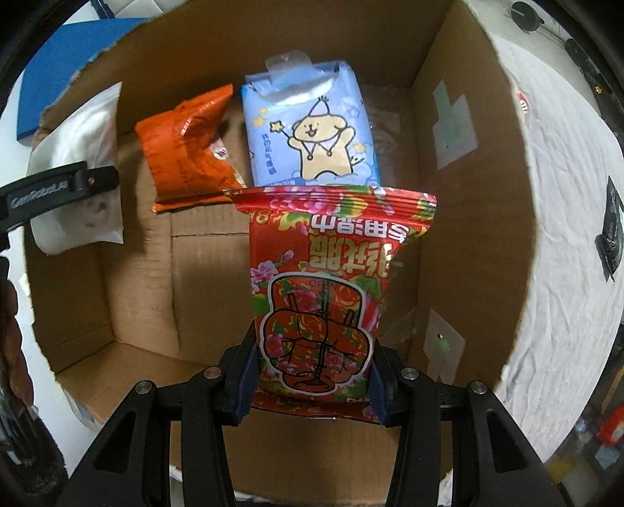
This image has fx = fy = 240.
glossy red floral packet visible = Y.
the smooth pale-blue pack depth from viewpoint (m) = 0.109
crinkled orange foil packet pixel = [187, 155]
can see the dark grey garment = N.
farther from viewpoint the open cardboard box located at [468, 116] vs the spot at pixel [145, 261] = spot at pixel [145, 261]
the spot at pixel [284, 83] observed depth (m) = 0.104
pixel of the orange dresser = Not in this picture.
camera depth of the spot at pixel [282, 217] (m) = 0.080
